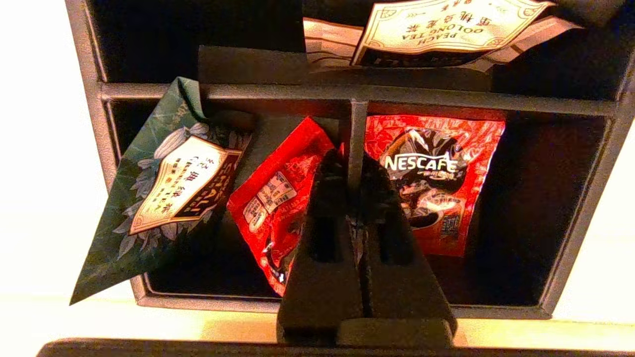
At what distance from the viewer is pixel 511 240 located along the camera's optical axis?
204mm

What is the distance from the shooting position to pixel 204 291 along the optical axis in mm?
189

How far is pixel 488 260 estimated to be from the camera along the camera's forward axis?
0.730 ft

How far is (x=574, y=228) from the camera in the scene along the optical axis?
6.61 inches

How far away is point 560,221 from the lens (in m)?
0.173

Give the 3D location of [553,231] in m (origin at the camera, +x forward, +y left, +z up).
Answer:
(0.178, -0.132, -0.030)

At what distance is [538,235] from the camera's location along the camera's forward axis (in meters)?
0.187

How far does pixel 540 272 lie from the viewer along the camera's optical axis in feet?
0.612

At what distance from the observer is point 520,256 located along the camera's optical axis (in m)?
0.200

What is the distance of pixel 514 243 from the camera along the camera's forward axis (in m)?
0.203
